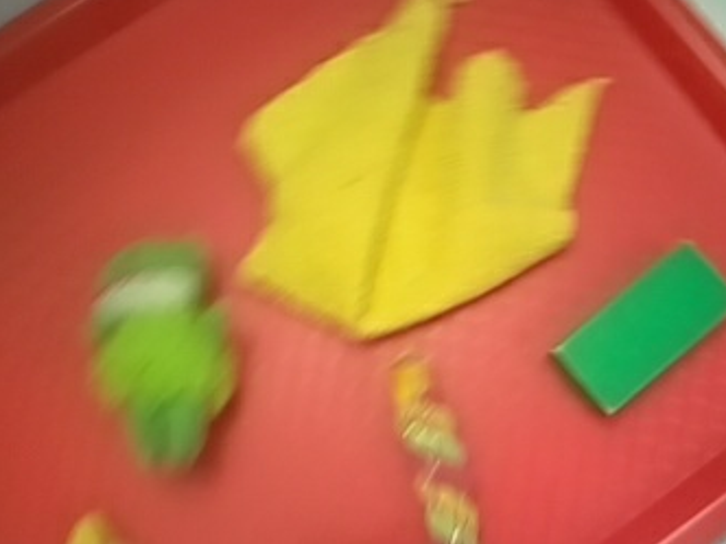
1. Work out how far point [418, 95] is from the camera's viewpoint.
About 275 millimetres.
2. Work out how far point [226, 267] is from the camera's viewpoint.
About 270 millimetres.
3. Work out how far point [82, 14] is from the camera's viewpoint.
About 294 millimetres.
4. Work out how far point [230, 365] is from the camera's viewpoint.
About 250 millimetres.
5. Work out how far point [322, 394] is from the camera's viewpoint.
About 254 millimetres.
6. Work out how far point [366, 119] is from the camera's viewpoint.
About 273 millimetres.
